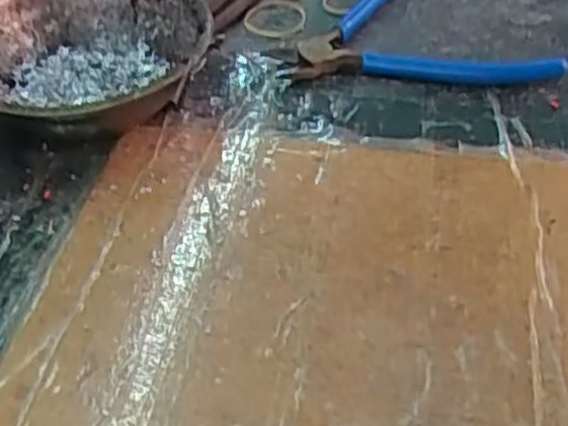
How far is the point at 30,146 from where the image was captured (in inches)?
14.76

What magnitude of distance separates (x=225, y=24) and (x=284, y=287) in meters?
0.207

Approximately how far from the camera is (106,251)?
31.9 cm

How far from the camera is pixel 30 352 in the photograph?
0.924ft

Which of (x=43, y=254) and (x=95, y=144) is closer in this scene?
(x=43, y=254)

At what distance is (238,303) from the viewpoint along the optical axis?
0.977ft

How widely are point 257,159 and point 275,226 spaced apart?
0.149 ft

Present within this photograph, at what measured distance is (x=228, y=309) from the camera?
296 millimetres

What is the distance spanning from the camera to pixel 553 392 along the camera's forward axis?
0.878 ft

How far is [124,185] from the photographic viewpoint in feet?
1.149

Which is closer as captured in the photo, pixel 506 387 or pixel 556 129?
pixel 506 387

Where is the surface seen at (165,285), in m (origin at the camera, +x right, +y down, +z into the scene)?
(-0.046, 0.029, 0.306)

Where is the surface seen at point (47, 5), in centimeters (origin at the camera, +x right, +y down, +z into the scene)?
(-12.8, -11.2, 42.0)

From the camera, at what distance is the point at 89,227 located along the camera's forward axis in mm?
331

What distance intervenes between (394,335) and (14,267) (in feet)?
0.513

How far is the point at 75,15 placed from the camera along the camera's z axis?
1.399ft

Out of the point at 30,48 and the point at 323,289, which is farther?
the point at 30,48

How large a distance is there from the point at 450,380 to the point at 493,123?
0.516ft

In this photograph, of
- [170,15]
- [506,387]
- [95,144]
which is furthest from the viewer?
[170,15]

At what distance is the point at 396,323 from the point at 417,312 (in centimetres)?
1.0

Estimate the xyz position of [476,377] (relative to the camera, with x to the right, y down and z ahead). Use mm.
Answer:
(66, 57, 272)

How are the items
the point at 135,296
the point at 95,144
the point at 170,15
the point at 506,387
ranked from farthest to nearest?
the point at 170,15 > the point at 95,144 > the point at 135,296 > the point at 506,387

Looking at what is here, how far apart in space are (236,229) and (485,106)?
151 mm
